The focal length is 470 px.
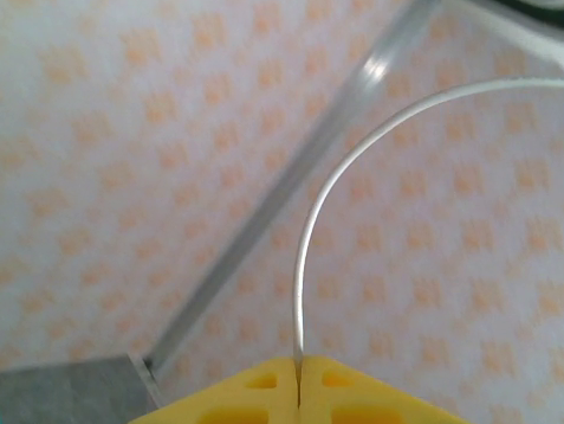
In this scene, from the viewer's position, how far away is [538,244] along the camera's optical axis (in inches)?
27.10

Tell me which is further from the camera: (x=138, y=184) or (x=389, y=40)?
(x=389, y=40)

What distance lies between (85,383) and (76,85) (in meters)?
0.58

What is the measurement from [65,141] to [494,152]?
0.64m

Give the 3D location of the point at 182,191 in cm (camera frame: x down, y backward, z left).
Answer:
(-3.5, -78.5, 16.6)

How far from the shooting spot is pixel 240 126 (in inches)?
30.32

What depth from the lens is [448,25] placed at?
807mm

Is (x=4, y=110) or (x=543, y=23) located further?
(x=543, y=23)

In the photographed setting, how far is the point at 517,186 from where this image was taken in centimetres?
71.5

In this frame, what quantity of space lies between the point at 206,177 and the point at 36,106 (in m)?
0.31

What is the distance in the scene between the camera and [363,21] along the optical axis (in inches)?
31.02

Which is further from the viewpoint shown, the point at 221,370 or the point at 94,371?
the point at 221,370

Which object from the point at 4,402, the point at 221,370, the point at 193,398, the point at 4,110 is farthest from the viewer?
the point at 221,370

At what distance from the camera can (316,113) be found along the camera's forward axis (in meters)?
0.87

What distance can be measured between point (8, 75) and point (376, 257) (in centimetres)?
60.9

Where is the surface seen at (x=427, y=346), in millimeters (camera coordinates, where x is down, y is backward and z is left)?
(220, -757, -239)

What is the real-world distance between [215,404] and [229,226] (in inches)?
34.36

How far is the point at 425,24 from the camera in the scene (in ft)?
2.72

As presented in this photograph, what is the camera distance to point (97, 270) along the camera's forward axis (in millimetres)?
782

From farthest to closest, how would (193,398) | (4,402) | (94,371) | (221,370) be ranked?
(221,370) → (94,371) → (4,402) → (193,398)

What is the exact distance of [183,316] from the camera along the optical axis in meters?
1.02

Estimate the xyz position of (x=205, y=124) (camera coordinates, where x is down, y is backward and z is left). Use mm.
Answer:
(-134, -721, 119)

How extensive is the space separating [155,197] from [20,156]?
0.732 feet
